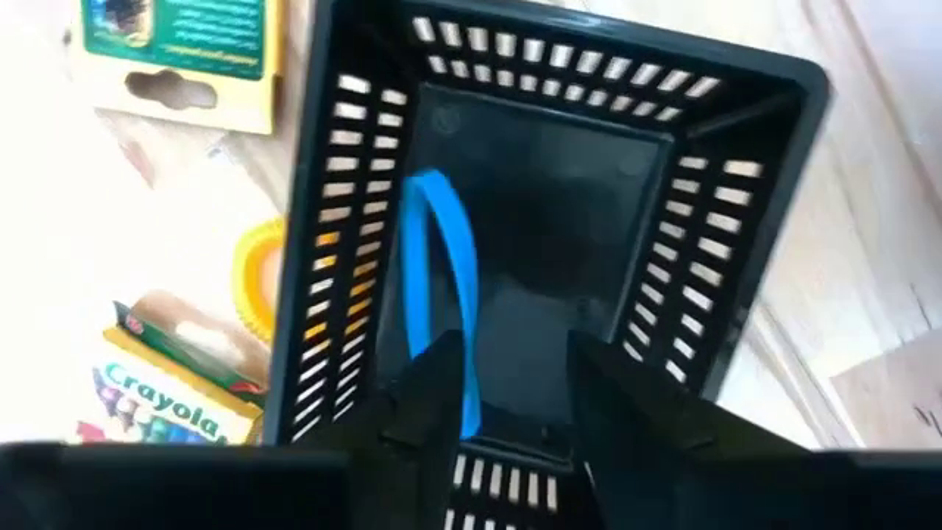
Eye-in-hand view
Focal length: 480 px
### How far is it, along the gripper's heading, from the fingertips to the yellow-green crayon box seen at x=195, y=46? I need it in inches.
2.9

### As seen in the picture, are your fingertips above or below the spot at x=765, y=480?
above

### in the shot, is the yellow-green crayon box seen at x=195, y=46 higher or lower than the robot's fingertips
higher

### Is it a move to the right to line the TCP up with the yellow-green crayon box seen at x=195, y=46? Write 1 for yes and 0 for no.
0

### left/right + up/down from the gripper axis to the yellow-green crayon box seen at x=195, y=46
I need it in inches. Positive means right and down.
-3.9, -2.7

